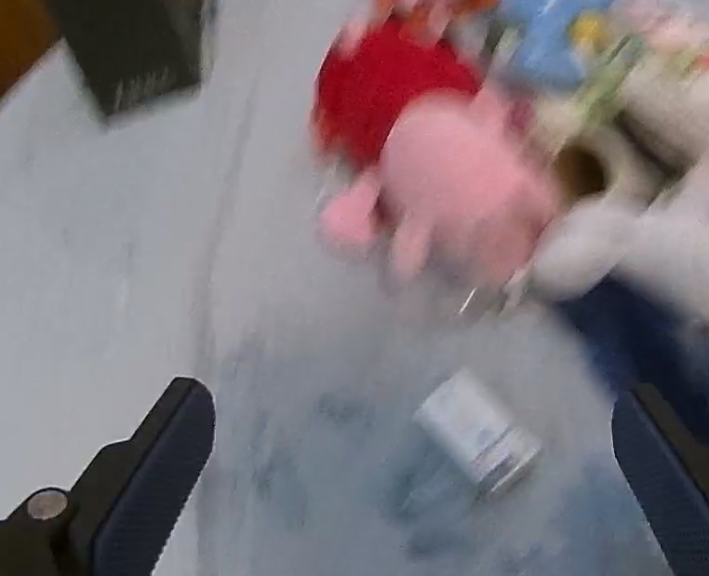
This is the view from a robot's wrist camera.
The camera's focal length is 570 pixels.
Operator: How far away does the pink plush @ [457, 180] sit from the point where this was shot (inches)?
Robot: around 10.5in
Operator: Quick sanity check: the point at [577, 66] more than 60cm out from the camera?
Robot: no
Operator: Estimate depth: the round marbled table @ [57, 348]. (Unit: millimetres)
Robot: around 374mm
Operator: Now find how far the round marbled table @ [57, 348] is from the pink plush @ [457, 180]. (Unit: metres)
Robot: around 0.302m
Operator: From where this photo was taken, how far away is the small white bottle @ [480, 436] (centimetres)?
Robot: around 26.7cm
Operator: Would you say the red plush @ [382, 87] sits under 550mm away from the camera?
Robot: yes
